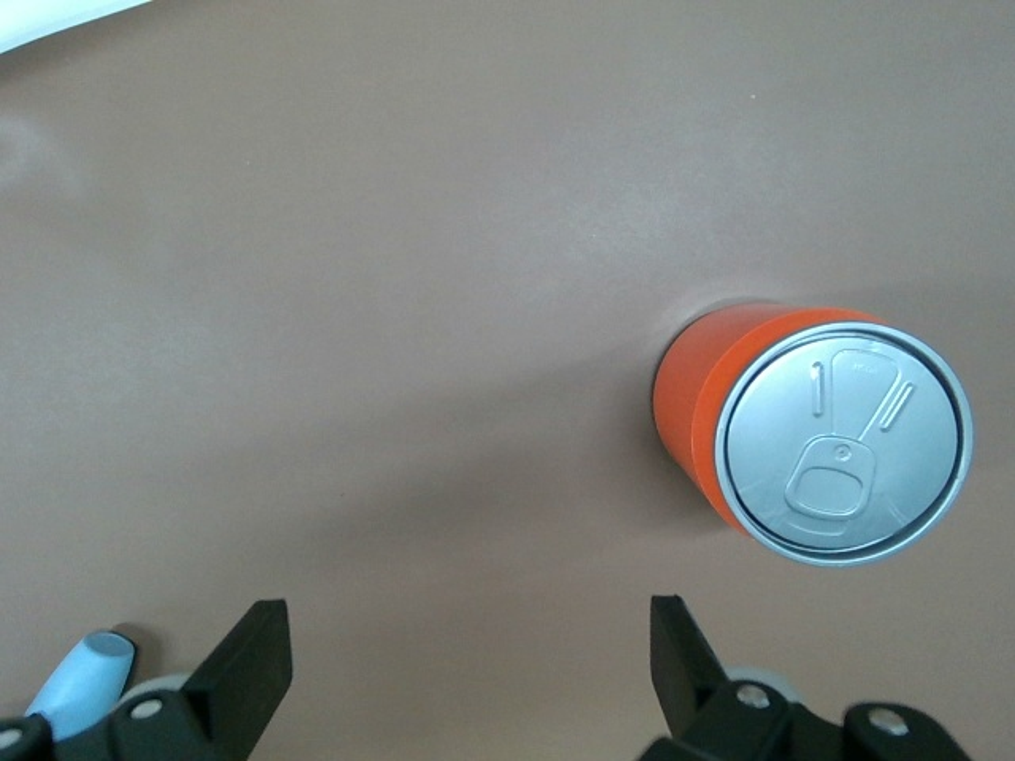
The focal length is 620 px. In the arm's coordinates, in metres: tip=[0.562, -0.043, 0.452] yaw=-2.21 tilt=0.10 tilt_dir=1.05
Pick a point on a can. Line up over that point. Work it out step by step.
Can: at (815, 420)
Going straight down, the gripper lands at: (541, 384)
Error right in the picture ≈ 0.189 m
Error up in the picture ≈ 0.000 m
Picture right, in the arm's axes = (cos(yaw), sin(yaw)) = (cos(-2.21), sin(-2.21)) = (-0.597, -0.803)
Picture up, in the arm's axes = (-sin(yaw), cos(yaw)) = (0.803, -0.597)
Move = error right × picture right + error up × picture up = 0.189 × (-0.597, -0.803) + 0.000 × (0.803, -0.597) = (-0.113, -0.152) m
New position = tip + move = (0.562, -0.043) + (-0.113, -0.152) = (0.449, -0.195) m
Length of the move = √((-0.113)² + (-0.152)²) = 0.189 m
Lined up before moving (within 0.02 m)? 0.189 ≥ 0.02, so no
